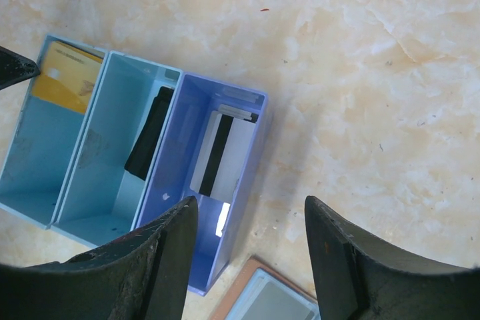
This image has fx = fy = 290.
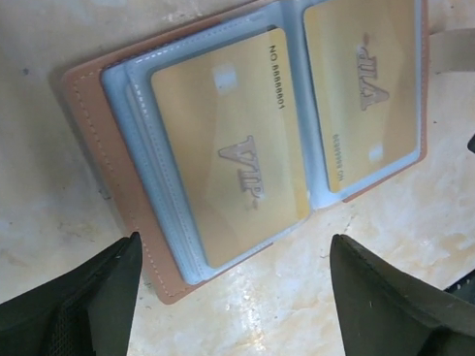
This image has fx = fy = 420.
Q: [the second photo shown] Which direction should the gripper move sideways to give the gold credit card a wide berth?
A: left
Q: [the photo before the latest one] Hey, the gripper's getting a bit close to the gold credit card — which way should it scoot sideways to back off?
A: right
